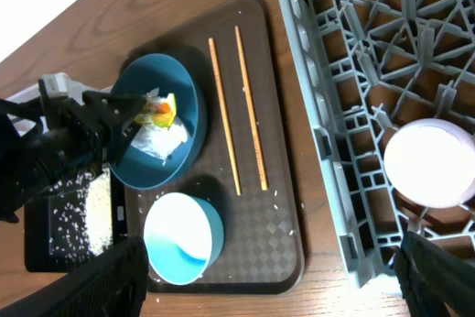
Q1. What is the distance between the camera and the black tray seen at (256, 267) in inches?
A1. 15.2

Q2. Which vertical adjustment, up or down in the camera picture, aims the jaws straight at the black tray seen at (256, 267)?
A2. down

